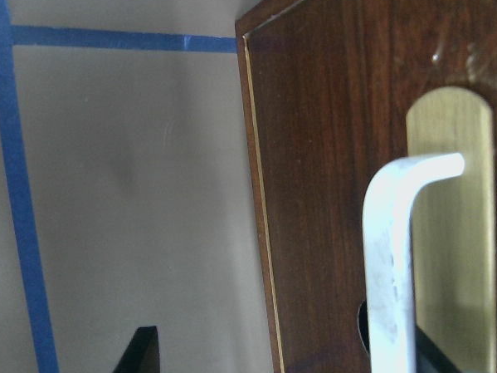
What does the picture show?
A close-up of a white curved handle on a tan plate fixed to a dark brown wooden panel, beside a grey surface marked with blue tape.
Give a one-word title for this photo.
Handle
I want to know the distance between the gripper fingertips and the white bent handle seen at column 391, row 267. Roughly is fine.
~6 centimeters
